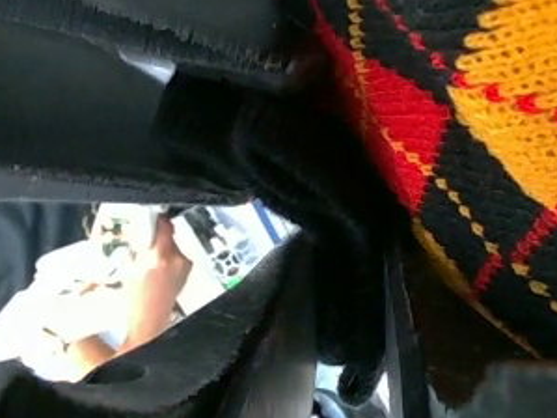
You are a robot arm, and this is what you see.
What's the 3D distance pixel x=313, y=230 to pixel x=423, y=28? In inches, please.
2.5
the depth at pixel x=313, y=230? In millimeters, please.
132
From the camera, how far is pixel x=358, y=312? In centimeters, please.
14.1
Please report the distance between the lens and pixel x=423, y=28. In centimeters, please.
7.3
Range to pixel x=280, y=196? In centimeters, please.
12.7
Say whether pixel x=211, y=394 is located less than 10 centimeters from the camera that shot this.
Yes.
